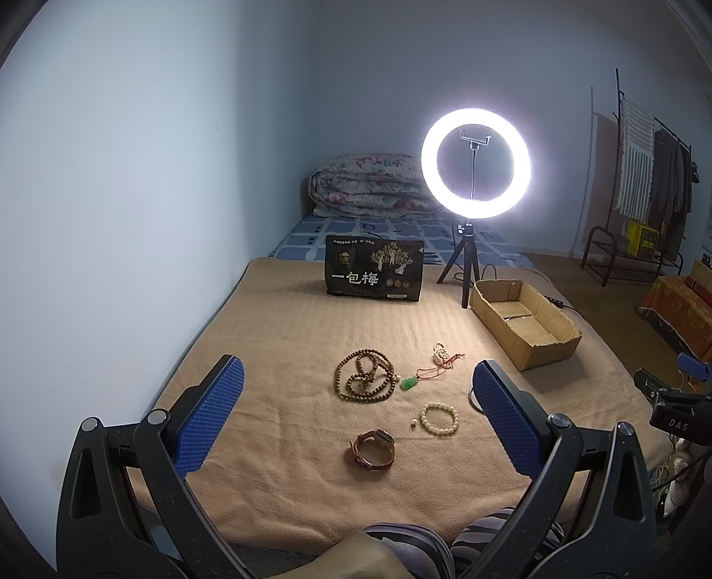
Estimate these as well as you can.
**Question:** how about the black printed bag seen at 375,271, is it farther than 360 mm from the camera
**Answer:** yep

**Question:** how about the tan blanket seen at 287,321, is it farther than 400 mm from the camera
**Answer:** yep

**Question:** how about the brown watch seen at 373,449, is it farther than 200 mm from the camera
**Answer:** yep

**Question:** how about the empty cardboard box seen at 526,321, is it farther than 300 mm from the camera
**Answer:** yep

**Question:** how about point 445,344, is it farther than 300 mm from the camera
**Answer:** yep

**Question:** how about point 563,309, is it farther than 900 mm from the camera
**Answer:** nope

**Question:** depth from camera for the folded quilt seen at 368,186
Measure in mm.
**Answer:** 1330 mm

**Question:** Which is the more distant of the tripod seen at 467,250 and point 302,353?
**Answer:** the tripod seen at 467,250

